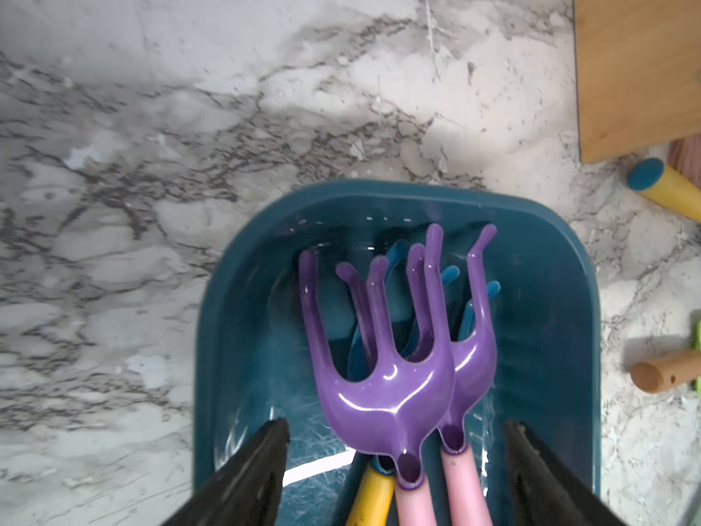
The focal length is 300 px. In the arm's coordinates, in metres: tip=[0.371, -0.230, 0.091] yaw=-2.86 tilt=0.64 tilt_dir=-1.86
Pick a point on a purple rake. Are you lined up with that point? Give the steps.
Purple rake: pixel (387, 392)
Where the gripper would land if lowered straight down: (362, 397)
Offset right in the image ≈ 0.011 m
Offset up in the image ≈ 0.002 m
Image right, in the arm's axes = (cos(yaw), sin(yaw)) = (cos(-2.86), sin(-2.86)) = (-0.961, -0.278)
Image up, in the arm's axes = (-sin(yaw), cos(yaw)) = (0.278, -0.961)
Move = offset right × image right + offset up × image up = 0.011 × (-0.961, -0.278) + 0.002 × (0.278, -0.961) = (-0.010, -0.005) m
Goal = tip + move = (0.371, -0.230) + (-0.010, -0.005) = (0.361, -0.235) m
Length of the move = √((-0.010)² + (-0.005)²) = 0.011 m
Lined up (within 0.02 m)? 0.011 < 0.02, so yes
